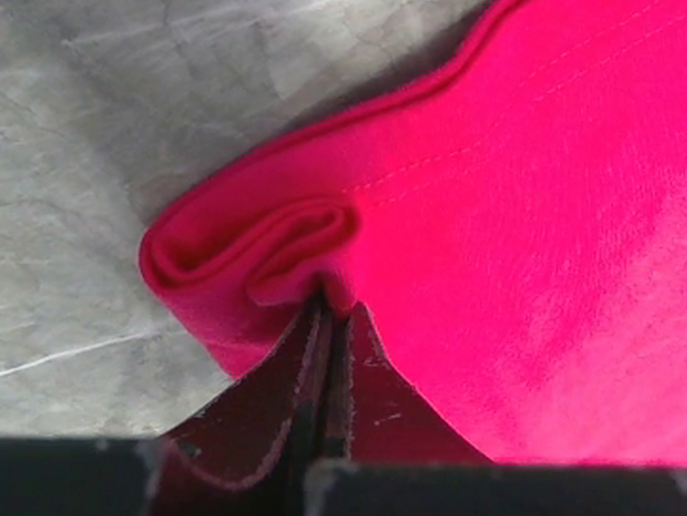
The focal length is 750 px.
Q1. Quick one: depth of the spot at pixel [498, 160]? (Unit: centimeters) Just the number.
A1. 14.0

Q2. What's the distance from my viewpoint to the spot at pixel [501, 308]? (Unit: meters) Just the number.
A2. 0.178

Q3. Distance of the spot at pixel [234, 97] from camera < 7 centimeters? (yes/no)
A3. no

